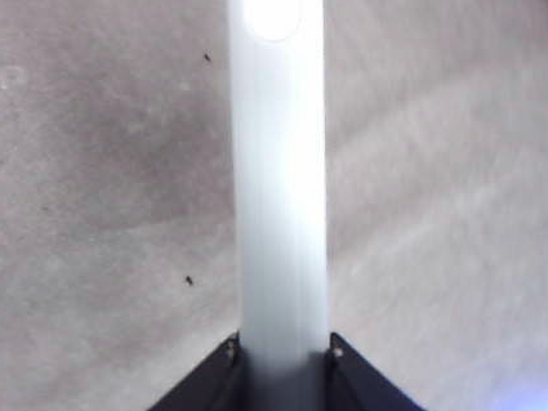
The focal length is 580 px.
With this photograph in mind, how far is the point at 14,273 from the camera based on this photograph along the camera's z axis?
0.942 ft

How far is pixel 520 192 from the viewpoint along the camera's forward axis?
0.319m

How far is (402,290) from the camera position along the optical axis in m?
0.300

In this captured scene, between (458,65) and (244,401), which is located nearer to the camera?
(244,401)

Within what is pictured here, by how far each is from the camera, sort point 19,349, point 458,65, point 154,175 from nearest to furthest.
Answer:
point 19,349, point 154,175, point 458,65

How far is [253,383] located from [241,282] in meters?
0.020

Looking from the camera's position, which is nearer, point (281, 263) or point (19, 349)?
point (281, 263)

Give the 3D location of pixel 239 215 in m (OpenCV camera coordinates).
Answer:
(-0.007, 0.002, 0.114)

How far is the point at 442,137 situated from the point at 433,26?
67 mm

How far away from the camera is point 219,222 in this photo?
0.301 m

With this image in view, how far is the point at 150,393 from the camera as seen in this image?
27.7cm

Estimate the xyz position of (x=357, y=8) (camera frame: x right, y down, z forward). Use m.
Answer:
(0.048, -0.112, 0.339)

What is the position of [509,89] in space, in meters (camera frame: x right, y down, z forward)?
(0.133, -0.066, 0.334)

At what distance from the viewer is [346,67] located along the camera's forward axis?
1.080 ft

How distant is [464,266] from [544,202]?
0.059m

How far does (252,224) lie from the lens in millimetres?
111

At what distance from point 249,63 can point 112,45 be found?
0.236 meters

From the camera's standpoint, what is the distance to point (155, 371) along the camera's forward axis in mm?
280

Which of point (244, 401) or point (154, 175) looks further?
point (154, 175)

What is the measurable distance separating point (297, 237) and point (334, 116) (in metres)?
0.220

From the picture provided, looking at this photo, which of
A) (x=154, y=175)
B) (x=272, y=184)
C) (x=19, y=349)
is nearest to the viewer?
(x=272, y=184)

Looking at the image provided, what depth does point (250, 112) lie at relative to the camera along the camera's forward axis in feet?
0.361

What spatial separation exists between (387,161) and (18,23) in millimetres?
210
